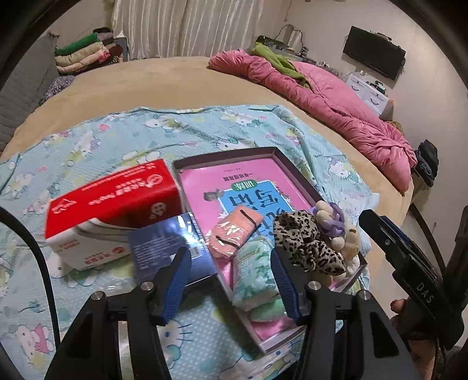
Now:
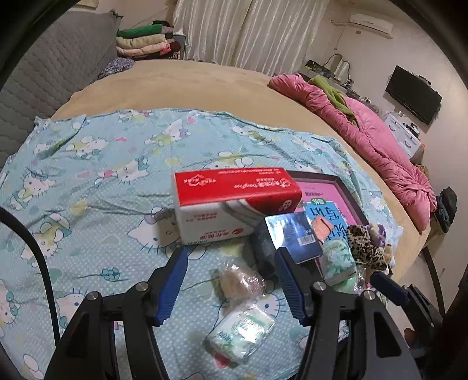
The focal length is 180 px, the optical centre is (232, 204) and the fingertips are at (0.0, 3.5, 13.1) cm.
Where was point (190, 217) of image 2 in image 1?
[58, 248]
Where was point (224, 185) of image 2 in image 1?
[83, 204]
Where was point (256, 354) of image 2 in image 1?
out of view
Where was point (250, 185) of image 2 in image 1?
[107, 196]
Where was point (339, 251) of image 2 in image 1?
[254, 261]
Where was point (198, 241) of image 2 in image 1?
[87, 265]
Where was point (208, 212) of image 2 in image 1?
[68, 240]
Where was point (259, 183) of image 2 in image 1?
[118, 191]
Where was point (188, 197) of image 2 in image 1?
[52, 227]
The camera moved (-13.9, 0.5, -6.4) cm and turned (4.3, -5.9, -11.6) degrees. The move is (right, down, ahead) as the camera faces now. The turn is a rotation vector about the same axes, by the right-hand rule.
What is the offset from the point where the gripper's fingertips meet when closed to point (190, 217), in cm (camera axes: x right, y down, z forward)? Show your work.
Same point in image 1: (58, 248)
Lens distortion: too large to triangulate
Depth by eye ≈ 20.6 cm
Right of the camera = (x - centre x) · depth / focal length = (190 - 232) · 20.6 / 180 = -4.8 cm
Down from the camera = (y - centre y) · depth / focal length = (217 - 204) · 20.6 / 180 = 1.5 cm
Offset = (right, down, depth) - fingertips = (-4.8, 1.5, 20.6) - (0.0, 3.5, 13.1) = (-4.8, -2.0, 7.5) cm
Between the fingers? no
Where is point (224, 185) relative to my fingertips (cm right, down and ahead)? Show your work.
Same point in image 1: (83, 204)
Lens distortion: too large to triangulate
Depth by eye ≈ 23.0 cm
Right of the camera = (x - centre x) · depth / focal length = (224 - 232) · 23.0 / 180 = -1.0 cm
Down from the camera = (y - centre y) · depth / focal length = (185 - 204) · 23.0 / 180 = -2.4 cm
Offset = (right, down, depth) - fingertips = (-1.0, -2.4, 23.0) - (0.0, 3.5, 13.1) = (-1.0, -5.9, 9.9) cm
Between the fingers? no
